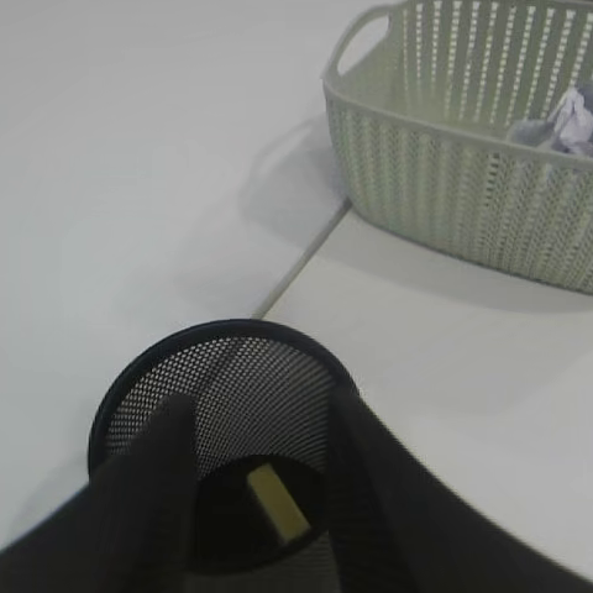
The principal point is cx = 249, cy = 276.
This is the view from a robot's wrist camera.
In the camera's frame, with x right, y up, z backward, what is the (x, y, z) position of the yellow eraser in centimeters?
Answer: [1.3, -9.4, -24.2]
